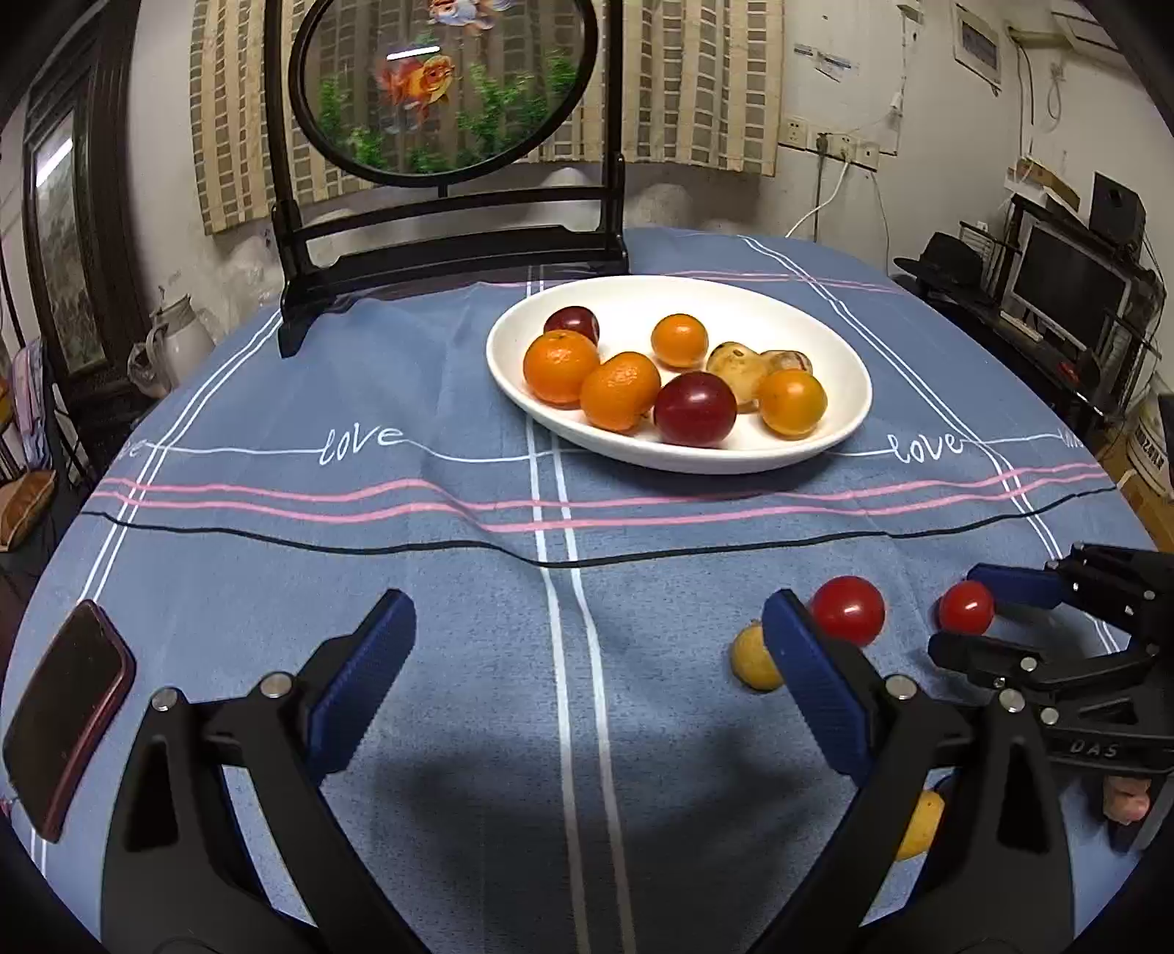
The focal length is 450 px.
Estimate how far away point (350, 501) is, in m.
0.212
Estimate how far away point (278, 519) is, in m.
0.201
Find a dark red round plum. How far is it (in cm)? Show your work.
Position in the image: (695, 412)
Opposite edges: (655, 403), (737, 413)
Span in the image = sqrt((737 - 655)**2 + (413 - 403)**2) = 83 px
Real span ~ 4.1 cm
Depth = focal length * real span / span in the image = 450 * 4.1 / 83 = 22.2 cm
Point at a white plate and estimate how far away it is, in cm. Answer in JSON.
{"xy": [625, 303], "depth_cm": 36.4}
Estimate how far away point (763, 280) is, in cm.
44.0
